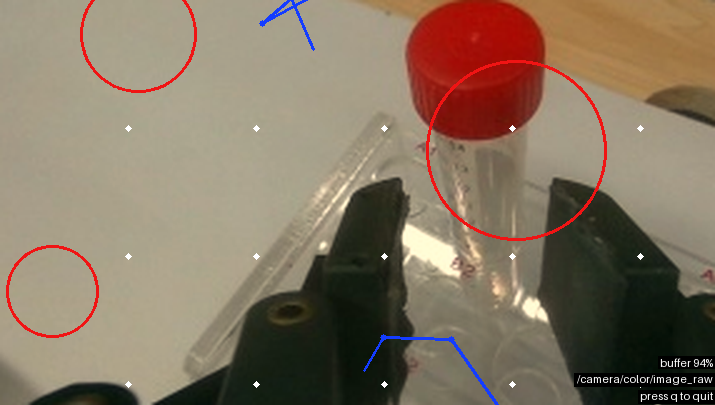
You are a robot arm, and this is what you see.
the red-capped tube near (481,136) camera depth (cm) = 8
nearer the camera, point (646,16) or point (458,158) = point (458,158)
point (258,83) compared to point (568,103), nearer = point (568,103)
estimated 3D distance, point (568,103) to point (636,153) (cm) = 4
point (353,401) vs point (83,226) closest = point (353,401)
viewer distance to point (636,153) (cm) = 20
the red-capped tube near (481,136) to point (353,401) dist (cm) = 4
